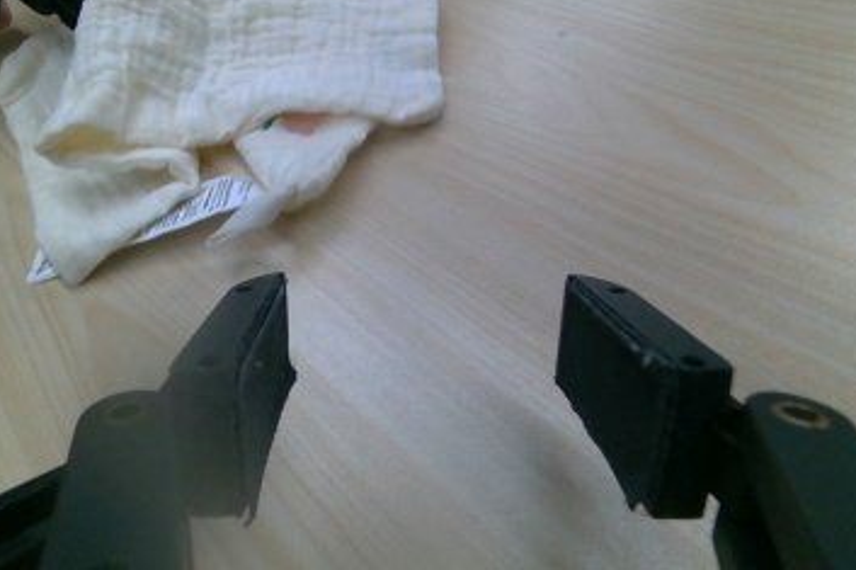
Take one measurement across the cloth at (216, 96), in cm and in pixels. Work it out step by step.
Real size ≈ 18.8 cm
Opposite edges: (21, 155), (435, 31)
Apparent size = √((435 − 21)² + (155 − 31)²) = 432 px
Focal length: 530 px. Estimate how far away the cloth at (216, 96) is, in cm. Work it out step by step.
Distance = focal length × real size ÷ apparent size = 530 × 18.8 ÷ 432 = 23.1 cm
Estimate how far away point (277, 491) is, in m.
0.128
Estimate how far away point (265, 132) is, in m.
0.211
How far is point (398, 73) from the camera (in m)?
0.217
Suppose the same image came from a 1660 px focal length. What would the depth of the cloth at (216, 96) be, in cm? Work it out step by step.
Distance = focal length × real size ÷ apparent size = 1660 × 18.8 ÷ 432 = 72.2 cm
